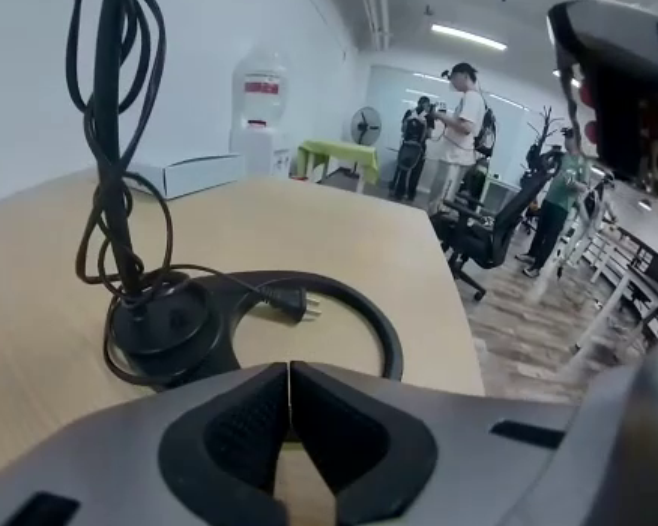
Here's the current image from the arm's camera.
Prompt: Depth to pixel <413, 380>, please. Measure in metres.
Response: 0.164 metres.

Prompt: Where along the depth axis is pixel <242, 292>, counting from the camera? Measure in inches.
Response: 7.0 inches.

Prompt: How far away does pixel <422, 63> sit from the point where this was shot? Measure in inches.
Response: 131.4 inches.

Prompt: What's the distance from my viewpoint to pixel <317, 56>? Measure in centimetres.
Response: 187.1 centimetres.

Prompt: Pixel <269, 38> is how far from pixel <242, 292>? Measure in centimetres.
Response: 182.6 centimetres.

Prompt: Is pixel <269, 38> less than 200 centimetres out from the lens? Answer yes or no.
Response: Yes.

